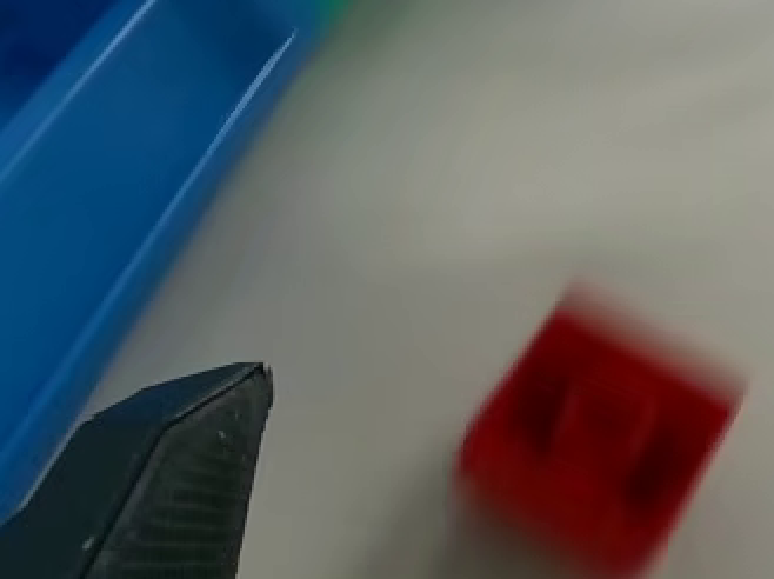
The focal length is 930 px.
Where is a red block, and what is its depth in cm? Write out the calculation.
Position in the image: (594, 443)
Edges: (500, 383), (690, 492)
Apparent size = sqrt((690 - 500)^2 + (492 - 383)^2) = 219 px
True size: about 3.3 cm
Distance = focal length * true size / apparent size = 930 * 3.3 / 219 = 14.0 cm
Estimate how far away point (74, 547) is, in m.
0.063
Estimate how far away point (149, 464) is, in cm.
7.1
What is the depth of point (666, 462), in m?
0.142
